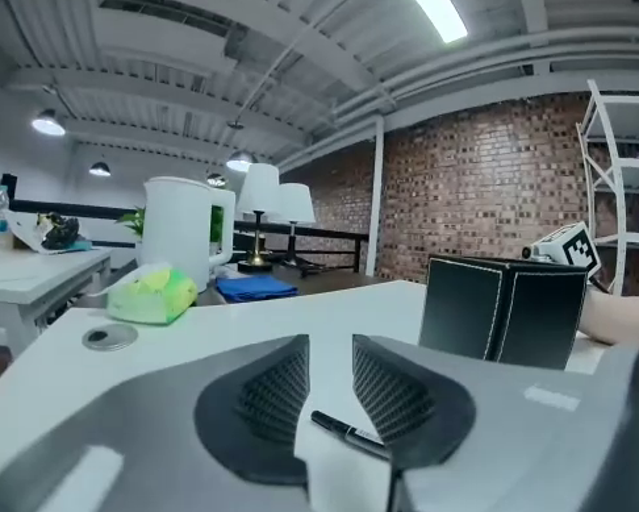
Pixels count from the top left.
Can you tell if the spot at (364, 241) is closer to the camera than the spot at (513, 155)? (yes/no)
No.
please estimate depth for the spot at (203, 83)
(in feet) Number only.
7.4
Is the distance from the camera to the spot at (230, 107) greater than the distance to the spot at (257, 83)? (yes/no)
Yes.
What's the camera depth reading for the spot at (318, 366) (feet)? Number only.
0.6
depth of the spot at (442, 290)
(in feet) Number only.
0.4
